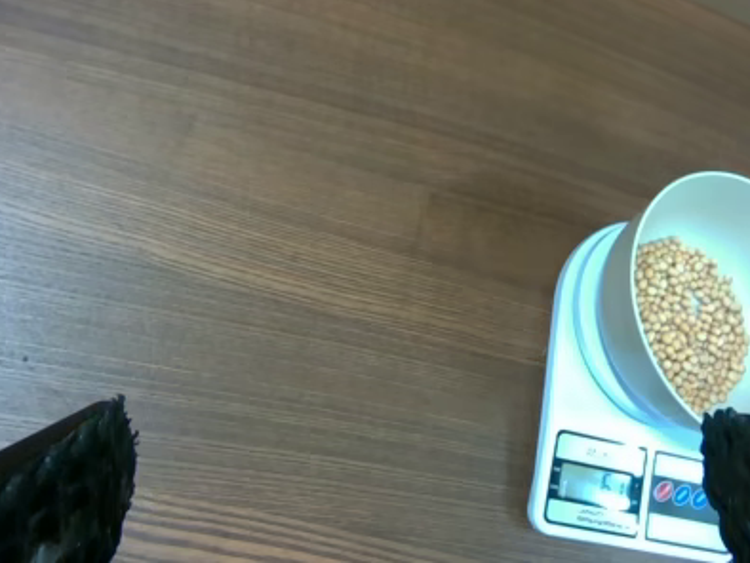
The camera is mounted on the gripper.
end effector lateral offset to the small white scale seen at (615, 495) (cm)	right by 11.4
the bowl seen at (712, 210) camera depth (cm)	41.2
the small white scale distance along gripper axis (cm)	20.1
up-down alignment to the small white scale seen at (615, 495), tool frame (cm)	down by 25.2
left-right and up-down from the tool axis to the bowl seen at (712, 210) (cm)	right by 18.6; down by 10.2
